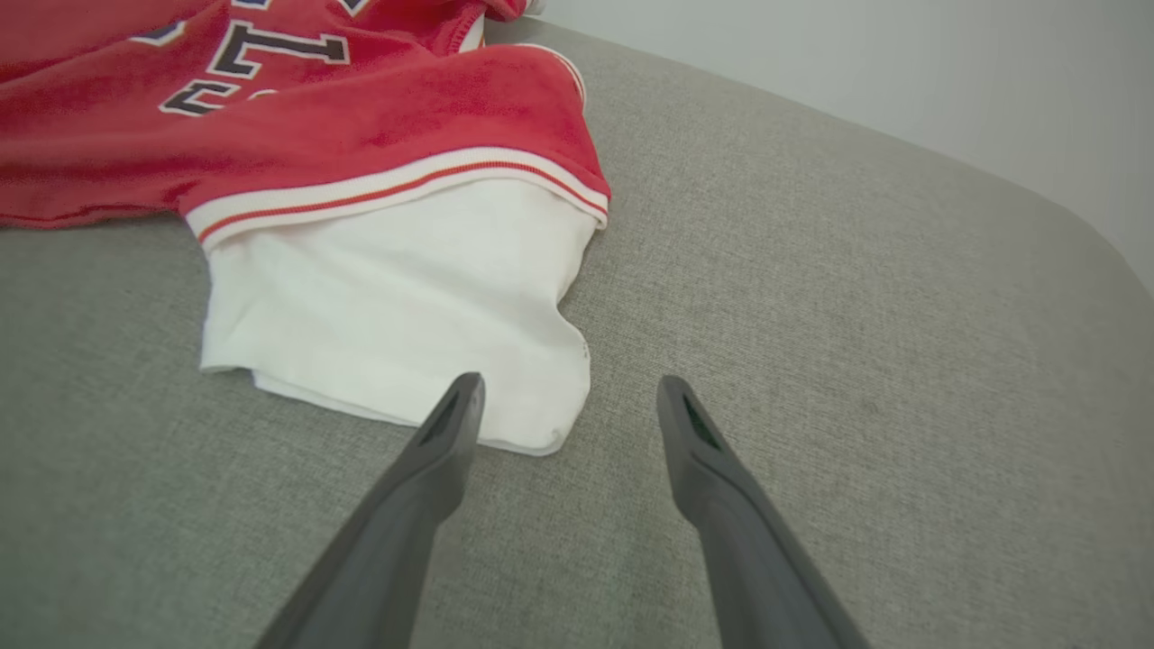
Tell me the distance from the viewpoint to the white sleeve located at (396, 316). Report lengths in centimeters. Roughly is fine.
about 15 cm

From end to end, how long is the white sleeve located at (396, 316)? Report lengths in centimeters. Roughly is fine.
about 12 cm

How wide does the hand have to open to take the white sleeve located at (396, 316)? Report lengths in centimeters. Roughly is fine.
about 8 cm

